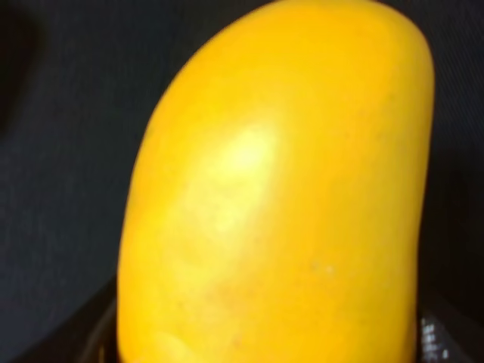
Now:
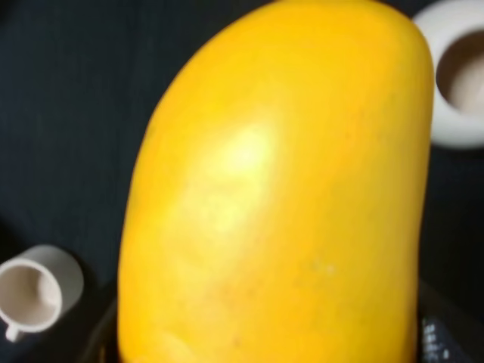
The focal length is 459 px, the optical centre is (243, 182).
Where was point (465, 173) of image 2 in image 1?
out of view
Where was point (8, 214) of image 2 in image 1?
out of view
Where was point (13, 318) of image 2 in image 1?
out of view
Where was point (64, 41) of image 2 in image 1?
[21, 306]
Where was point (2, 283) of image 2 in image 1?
out of view
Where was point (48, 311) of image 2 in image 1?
out of view
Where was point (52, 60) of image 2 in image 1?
[5, 323]
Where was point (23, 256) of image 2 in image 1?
out of view
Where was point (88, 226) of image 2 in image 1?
out of view
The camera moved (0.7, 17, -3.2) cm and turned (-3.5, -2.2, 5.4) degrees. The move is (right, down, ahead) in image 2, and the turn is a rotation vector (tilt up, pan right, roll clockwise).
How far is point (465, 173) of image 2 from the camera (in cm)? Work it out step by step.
Same point in image 1: out of view, so can't triangulate
Depth by eye ≈ 31.3 cm
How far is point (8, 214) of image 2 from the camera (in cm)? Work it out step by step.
Same point in image 1: out of view, so can't triangulate
Depth by eye ≈ 35.8 cm
